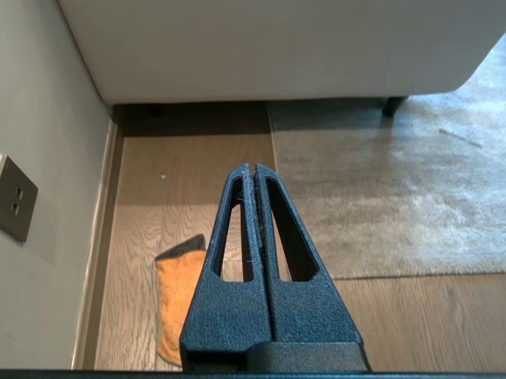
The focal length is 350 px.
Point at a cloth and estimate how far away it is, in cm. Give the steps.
Pixel: (177, 295)
Edge pixels: (157, 354), (183, 241)
Apparent size = sqrt((183 - 157)**2 + (354 - 241)**2) = 116 px
Actual size ~ 23.6 cm
Distance = focal length * actual size / apparent size = 350 * 23.6 / 116 = 71.2 cm
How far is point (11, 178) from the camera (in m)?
0.431
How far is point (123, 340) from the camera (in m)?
0.685
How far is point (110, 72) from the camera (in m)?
0.708
